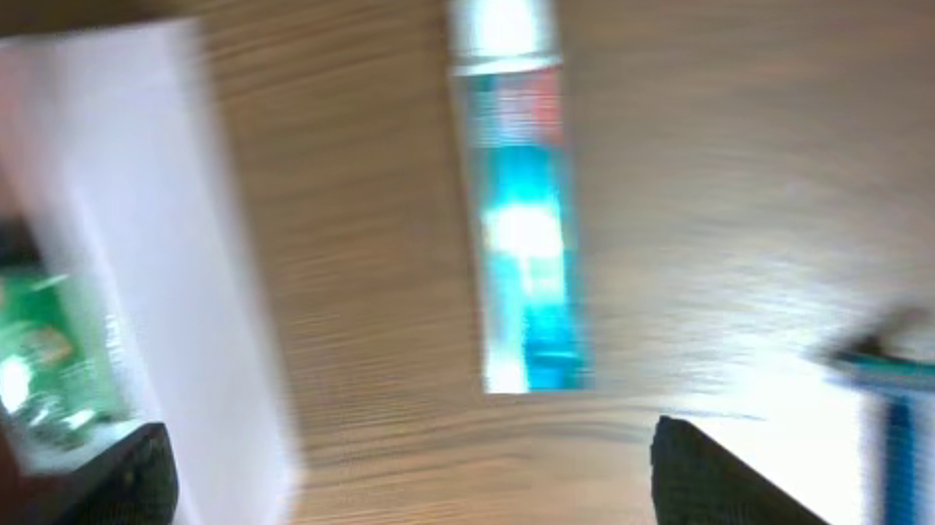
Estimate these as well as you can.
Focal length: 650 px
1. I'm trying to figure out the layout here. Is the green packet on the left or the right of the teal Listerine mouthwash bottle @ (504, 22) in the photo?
left
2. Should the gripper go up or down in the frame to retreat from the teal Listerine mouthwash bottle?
down
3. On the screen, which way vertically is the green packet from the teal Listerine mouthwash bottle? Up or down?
down
